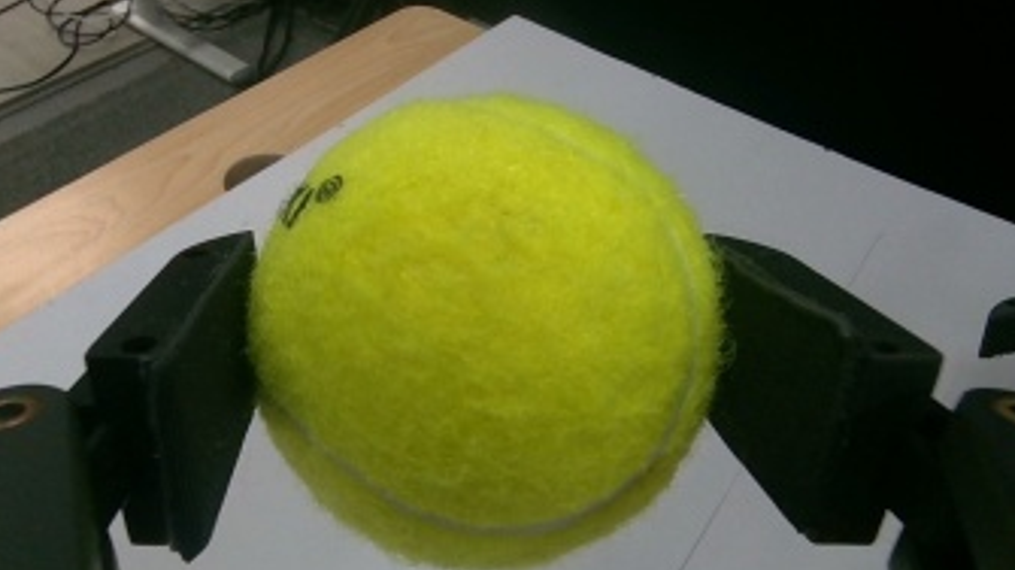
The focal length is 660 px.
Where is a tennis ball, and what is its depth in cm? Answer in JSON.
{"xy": [483, 289], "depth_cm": 8.2}
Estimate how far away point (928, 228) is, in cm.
37.7
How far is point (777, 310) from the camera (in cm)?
8.8
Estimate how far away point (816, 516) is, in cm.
8.3
